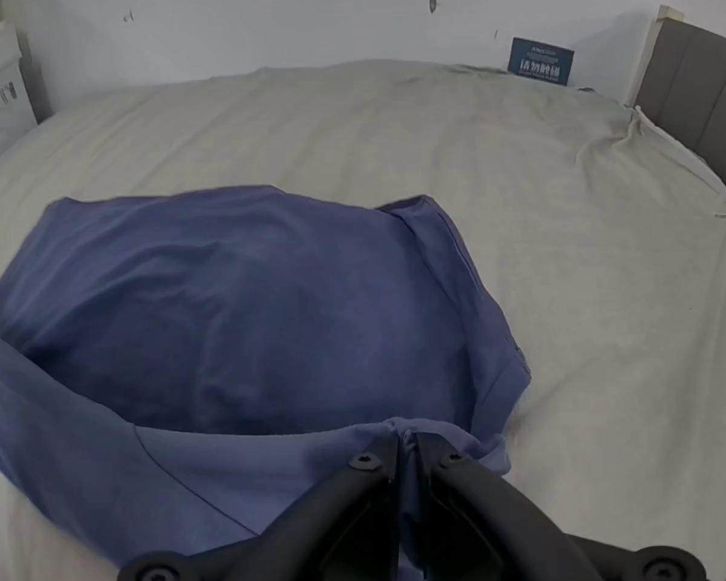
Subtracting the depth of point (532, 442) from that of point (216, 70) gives 26.9 inches.
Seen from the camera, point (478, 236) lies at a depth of 12.4 inches.
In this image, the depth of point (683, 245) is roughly 11.4 inches.
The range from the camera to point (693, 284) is 9.9 inches.
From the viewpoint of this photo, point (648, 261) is 11.0 inches away.
